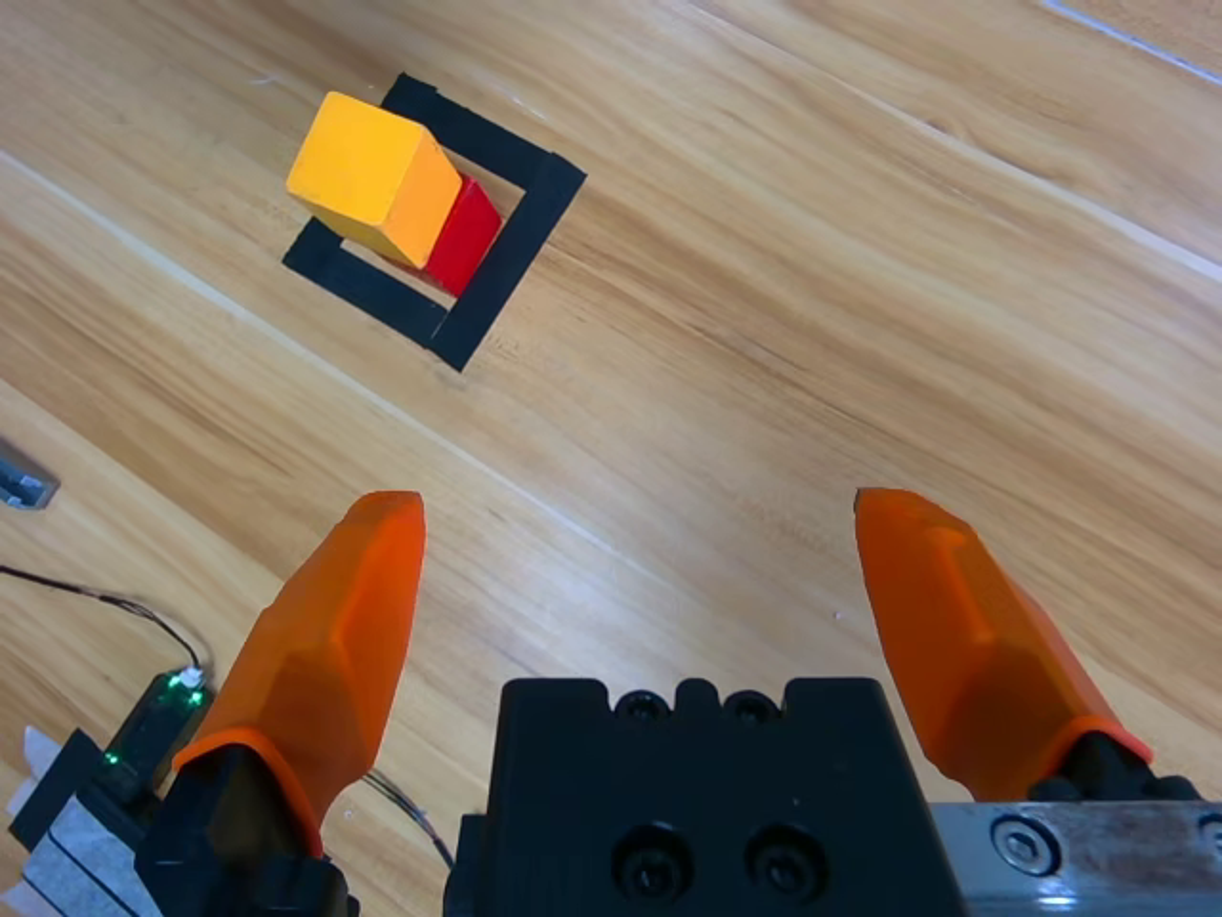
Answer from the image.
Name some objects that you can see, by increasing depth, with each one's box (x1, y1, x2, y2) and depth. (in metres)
1. orange cube: [286, 92, 462, 269]; 0.250 m
2. red cube: [424, 176, 502, 296]; 0.306 m

